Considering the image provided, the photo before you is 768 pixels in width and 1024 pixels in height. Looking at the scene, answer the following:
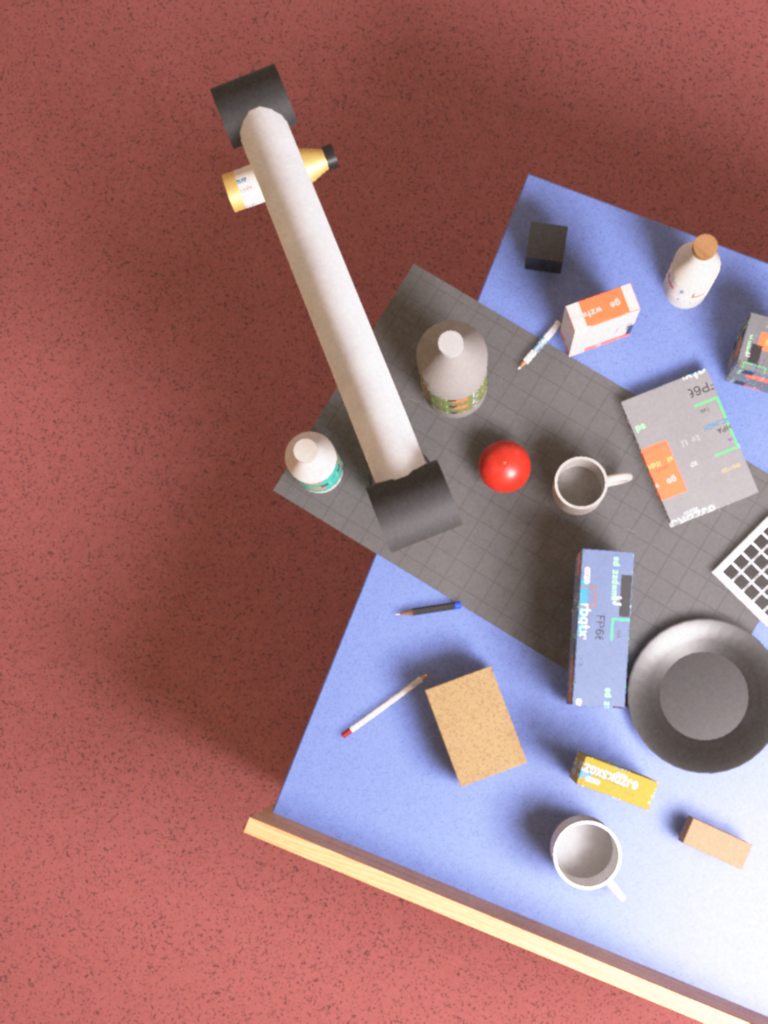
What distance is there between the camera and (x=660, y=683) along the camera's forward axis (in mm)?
2433

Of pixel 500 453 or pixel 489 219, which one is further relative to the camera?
pixel 489 219

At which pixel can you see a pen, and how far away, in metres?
[383, 706], 2.449 metres

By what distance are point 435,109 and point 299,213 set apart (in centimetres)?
135.7

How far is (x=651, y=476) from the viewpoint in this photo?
246.0 cm

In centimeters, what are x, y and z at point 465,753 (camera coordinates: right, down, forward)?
(10.5, 31.2, 236.2)

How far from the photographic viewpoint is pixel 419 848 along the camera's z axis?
243.6 cm

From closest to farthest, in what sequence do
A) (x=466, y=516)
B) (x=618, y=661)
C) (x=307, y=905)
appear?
(x=618, y=661), (x=466, y=516), (x=307, y=905)

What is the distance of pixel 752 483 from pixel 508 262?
448 mm

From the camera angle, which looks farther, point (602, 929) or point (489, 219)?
point (489, 219)

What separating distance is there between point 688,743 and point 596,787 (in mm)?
229

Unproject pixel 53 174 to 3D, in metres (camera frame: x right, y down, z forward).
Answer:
(-0.575, -0.587, 3.176)

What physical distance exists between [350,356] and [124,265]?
4.741 ft

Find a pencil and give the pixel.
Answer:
[432,609]

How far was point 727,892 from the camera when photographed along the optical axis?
240.9 centimetres

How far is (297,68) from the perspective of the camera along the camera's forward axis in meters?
3.171

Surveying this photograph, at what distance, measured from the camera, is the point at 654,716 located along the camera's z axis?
7.953ft

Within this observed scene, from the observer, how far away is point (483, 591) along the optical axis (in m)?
2.462

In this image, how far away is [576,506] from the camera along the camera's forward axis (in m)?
2.383
